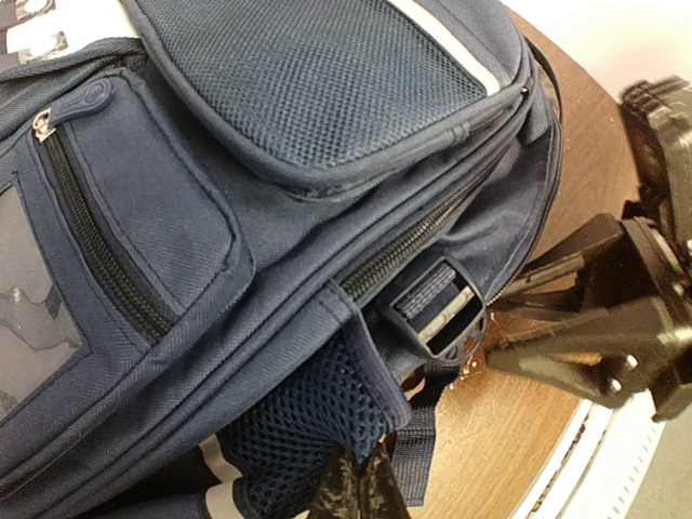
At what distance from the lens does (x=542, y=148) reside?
6.01 inches

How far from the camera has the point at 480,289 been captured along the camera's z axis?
13.2 centimetres

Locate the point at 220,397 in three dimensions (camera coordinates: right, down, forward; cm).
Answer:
(-3.9, 3.7, 9.6)

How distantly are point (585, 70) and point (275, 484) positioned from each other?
63.3 cm

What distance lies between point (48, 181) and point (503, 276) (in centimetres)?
17.3

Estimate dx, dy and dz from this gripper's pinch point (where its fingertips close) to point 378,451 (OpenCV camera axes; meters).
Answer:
(0.005, -0.008, -0.010)

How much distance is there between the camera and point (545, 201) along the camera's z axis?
146 mm

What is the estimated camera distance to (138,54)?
4.23 inches

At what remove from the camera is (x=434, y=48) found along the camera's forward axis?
0.414ft

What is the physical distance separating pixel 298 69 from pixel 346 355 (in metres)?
0.093

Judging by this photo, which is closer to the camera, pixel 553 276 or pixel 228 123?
pixel 228 123

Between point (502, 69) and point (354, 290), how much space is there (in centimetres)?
11.6

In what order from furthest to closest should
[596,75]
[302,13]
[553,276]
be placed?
[596,75], [553,276], [302,13]

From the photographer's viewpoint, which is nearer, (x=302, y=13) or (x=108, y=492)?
(x=108, y=492)

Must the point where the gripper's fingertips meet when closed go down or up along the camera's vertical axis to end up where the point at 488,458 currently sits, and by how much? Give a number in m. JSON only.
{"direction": "down", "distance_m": 0.079}

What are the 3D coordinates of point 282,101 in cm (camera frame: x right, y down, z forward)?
(-2.3, -5.3, 10.4)

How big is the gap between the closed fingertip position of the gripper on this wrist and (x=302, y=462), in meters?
0.019

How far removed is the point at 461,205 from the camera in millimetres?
133

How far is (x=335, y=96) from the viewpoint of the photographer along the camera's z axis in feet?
0.355

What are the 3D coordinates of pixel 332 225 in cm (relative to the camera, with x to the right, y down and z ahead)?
(-0.7, -1.4, 11.0)

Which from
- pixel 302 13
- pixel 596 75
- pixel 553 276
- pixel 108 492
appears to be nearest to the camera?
pixel 108 492

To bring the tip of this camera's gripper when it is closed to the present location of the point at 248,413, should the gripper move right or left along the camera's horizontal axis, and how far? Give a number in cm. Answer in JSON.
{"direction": "left", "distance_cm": 3.7}

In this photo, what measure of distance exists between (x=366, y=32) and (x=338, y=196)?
72mm

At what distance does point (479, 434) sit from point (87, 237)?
0.247 meters

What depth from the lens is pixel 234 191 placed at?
104mm

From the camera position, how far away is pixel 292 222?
0.106 m
